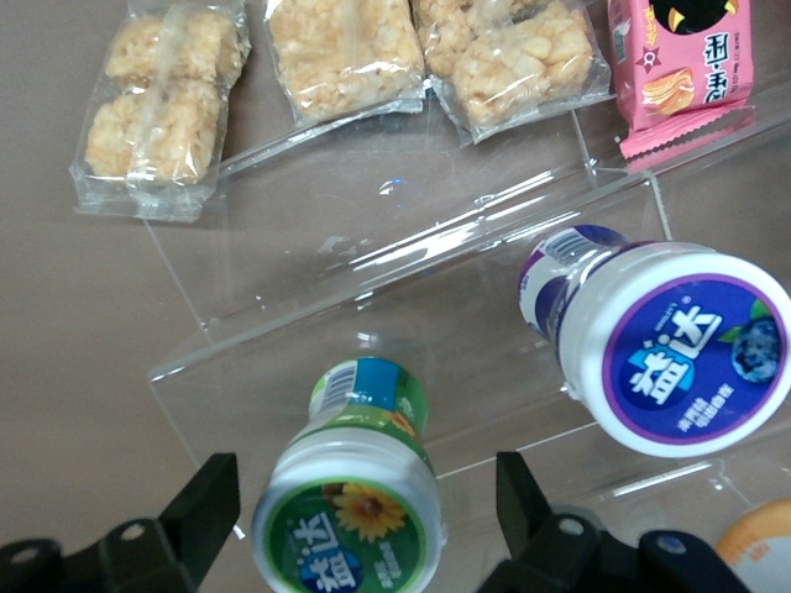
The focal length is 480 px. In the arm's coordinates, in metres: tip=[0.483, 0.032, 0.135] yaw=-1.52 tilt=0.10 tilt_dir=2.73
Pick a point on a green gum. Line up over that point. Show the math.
Green gum: pixel (351, 497)
Going straight down, the gripper lands at: (371, 460)
Gap right in the picture ≈ -0.002 m
Gap up in the picture ≈ 0.004 m
Picture right, in the arm's axes = (cos(yaw), sin(yaw)) = (cos(-1.52), sin(-1.52)) = (0.051, -0.999)
Picture up, in the arm's axes = (-sin(yaw), cos(yaw)) = (0.999, 0.051)
Move = gap right · picture right + gap up · picture up = -0.002 · (0.051, -0.999) + 0.004 · (0.999, 0.051) = (0.004, 0.002) m
New position = tip + move = (0.483, 0.032) + (0.004, 0.002) = (0.487, 0.034) m
Distance to move = √(0.004² + 0.002²) = 0.004 m
Lined up already (within 0.02 m)? 0.004 < 0.02, so yes
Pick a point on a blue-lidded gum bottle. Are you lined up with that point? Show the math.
Blue-lidded gum bottle: pixel (663, 340)
Going straight down, the gripper lands at: (371, 460)
Gap right in the picture ≈ 0.077 m
Gap up in the picture ≈ 0.049 m
Picture right, in the arm's axes = (cos(yaw), sin(yaw)) = (cos(-1.52), sin(-1.52)) = (0.051, -0.999)
Picture up, in the arm's axes = (-sin(yaw), cos(yaw)) = (0.999, 0.051)
Move = gap right · picture right + gap up · picture up = 0.077 · (0.051, -0.999) + 0.049 · (0.999, 0.051) = (0.053, -0.074) m
New position = tip + move = (0.483, 0.032) + (0.053, -0.074) = (0.536, -0.042) m
Distance to move = √(0.053² + (-0.074)²) = 0.091 m
Lined up (within 0.02 m)? 0.091 ≥ 0.02, so no
